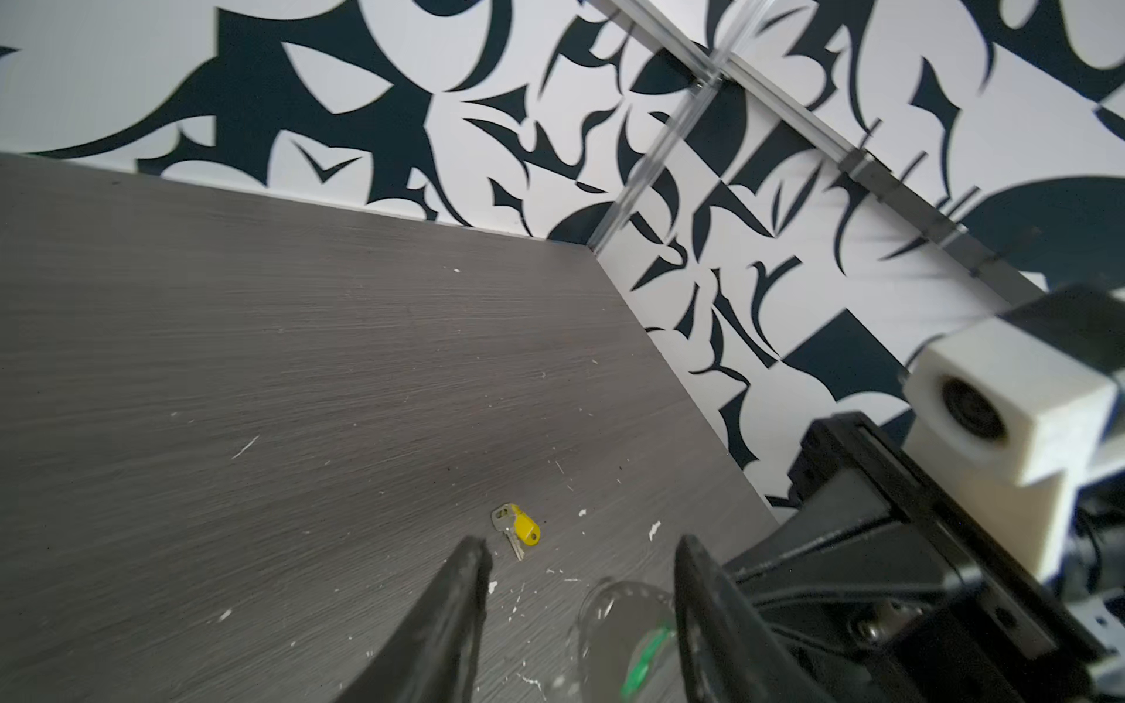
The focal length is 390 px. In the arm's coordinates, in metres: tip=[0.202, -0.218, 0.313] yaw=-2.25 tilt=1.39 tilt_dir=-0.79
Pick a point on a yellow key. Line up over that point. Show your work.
Yellow key: pixel (525, 525)
Spot straight below the gripper: below the picture
Gap right in the picture ≈ 0.117 m
Gap up in the picture ≈ 0.169 m
Picture right, in the arm's axes = (cos(yaw), sin(yaw)) = (cos(-2.25), sin(-2.25)) = (-0.628, -0.778)
Picture up, in the arm's axes = (-sin(yaw), cos(yaw)) = (0.778, -0.628)
Move = gap right × picture right + gap up × picture up = 0.117 × (-0.628, -0.778) + 0.169 × (0.778, -0.628) = (0.058, -0.197) m
Target = tip + move = (0.202, -0.218) + (0.058, -0.197) = (0.260, -0.415) m
Distance to move = √(0.058² + (-0.197)²) = 0.205 m
Lined up already (within 0.02 m)? 0.205 ≥ 0.02, so no
